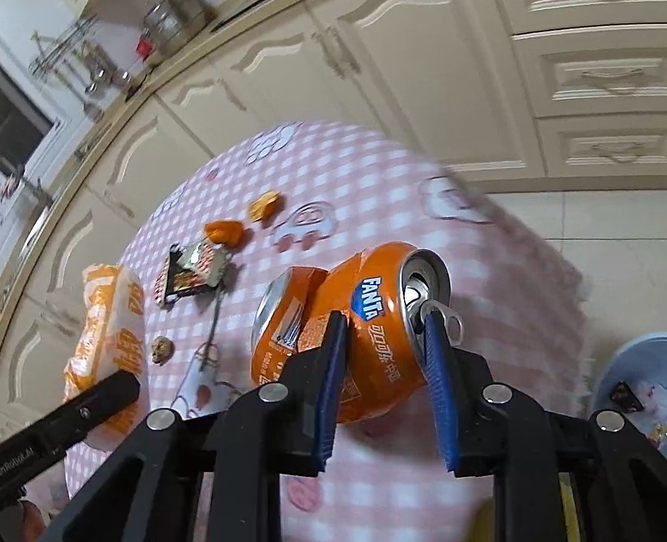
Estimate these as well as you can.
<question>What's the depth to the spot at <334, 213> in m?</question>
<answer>0.289 metres</answer>
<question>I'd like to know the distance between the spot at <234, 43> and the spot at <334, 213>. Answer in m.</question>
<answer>0.848 metres</answer>
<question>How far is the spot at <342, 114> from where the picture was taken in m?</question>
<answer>0.977 metres</answer>
